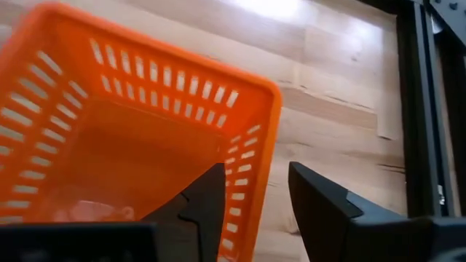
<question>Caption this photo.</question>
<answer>Gripper beside an orange basket on wood</answer>
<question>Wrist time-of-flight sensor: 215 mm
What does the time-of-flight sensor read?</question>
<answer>215 mm</answer>
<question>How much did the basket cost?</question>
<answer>Can't tell from the photo.</answer>
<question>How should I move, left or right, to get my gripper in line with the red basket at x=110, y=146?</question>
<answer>That's left.</answer>
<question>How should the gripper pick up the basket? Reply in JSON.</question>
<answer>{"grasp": "pinch the rim from above", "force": "gentle", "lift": "slowly, keeping it level"}</answer>
